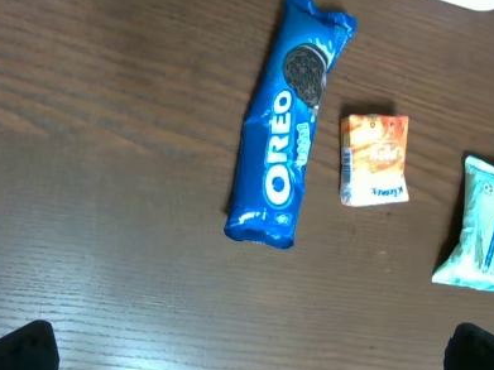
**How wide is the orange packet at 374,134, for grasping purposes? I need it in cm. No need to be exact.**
5 cm

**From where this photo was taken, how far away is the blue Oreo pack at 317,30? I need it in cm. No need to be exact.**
31 cm

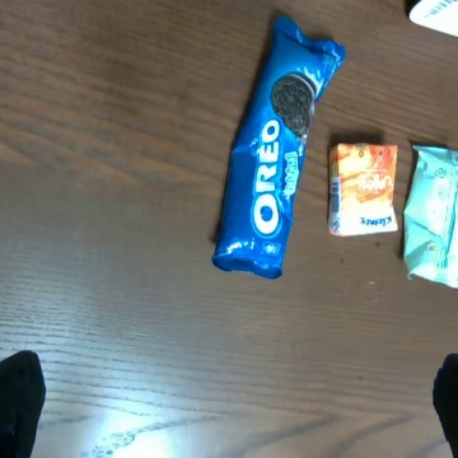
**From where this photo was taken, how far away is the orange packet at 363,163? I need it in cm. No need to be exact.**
33 cm

